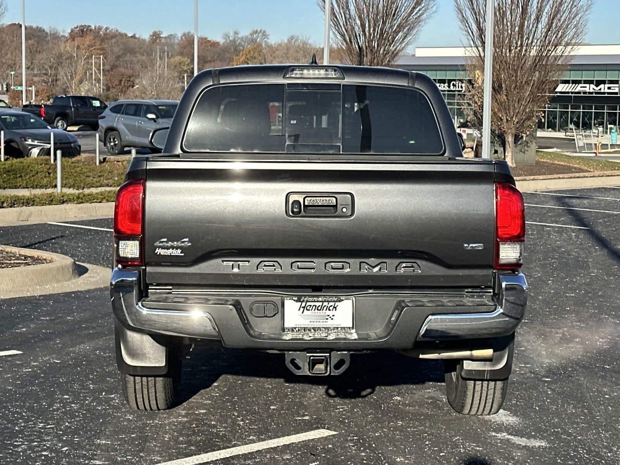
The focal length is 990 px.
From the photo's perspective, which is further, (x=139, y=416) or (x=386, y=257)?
(x=139, y=416)

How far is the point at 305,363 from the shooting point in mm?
4988

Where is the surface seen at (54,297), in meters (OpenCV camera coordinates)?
(-2.44, 0.62, 9.39)

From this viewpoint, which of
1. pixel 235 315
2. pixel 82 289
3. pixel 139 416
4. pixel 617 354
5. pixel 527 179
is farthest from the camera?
pixel 527 179

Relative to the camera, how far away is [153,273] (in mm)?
4762

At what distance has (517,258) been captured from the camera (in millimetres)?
4820

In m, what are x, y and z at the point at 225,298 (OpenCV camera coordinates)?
(-0.41, 0.32, 4.75)

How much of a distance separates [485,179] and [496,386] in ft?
4.57

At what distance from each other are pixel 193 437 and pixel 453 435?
4.62 feet

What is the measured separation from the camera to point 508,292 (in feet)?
15.7

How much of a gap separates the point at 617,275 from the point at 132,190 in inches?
311

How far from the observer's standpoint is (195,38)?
148ft

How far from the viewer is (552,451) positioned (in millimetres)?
5160

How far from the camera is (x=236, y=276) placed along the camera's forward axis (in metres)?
4.76

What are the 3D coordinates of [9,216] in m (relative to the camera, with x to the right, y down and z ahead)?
(-4.53, -0.24, 14.88)

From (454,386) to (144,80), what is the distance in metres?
66.9

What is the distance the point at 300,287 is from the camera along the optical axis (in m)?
4.82

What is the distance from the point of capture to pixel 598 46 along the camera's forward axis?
209ft

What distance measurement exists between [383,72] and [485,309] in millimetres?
1993

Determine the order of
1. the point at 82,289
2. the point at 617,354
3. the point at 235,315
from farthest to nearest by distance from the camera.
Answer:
the point at 82,289 → the point at 617,354 → the point at 235,315

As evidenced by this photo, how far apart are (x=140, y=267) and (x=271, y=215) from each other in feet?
2.25

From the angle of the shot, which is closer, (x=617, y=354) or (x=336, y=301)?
(x=336, y=301)

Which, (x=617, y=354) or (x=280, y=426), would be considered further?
(x=617, y=354)
